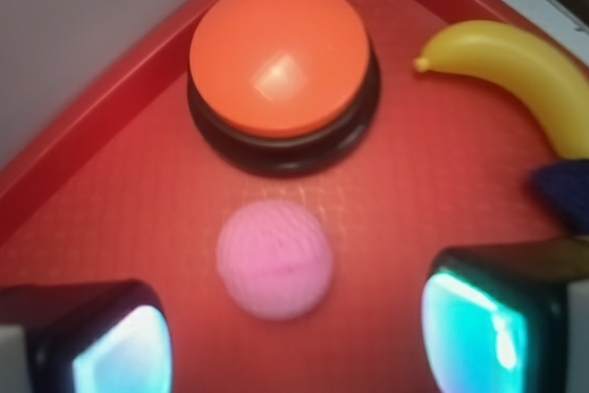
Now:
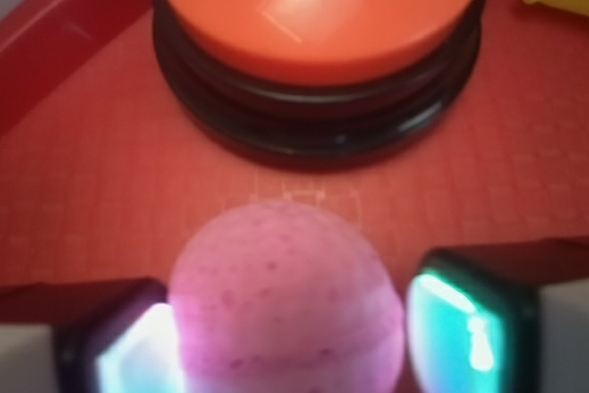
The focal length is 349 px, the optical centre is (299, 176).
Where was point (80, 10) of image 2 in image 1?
[146, 75]
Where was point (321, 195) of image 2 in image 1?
[284, 191]
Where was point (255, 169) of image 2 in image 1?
[247, 175]
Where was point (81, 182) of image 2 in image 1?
[149, 179]
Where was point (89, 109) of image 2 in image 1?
[152, 135]
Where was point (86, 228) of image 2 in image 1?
[152, 205]
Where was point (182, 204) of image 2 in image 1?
[206, 194]
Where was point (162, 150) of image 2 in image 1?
[195, 162]
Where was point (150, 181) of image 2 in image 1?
[188, 180]
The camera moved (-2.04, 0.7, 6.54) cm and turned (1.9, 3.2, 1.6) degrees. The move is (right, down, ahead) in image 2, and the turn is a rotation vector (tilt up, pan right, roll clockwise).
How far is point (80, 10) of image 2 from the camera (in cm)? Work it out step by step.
Match in image 1: (146, 75)
Lens distortion: too large to triangulate
Estimated depth: about 9.4 cm
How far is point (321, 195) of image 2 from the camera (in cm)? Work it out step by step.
Match in image 1: (284, 191)
Lens distortion: small
Without the rotation = (284, 191) rotated by (-1.9, -3.2, -1.6) degrees = (265, 203)
Parallax in x = 265 - 321 = -56 px
Pixels from centre = 265 - 299 = -34 px
Depth = (focal length * move right - pixels from centre * move ahead) / parallax = (349 * (-2.04) - (-34) * 6.54) / (-56) = (-711.96 - (-222.36)) / (-56) = -489.6 / (-56) = 8.7 cm
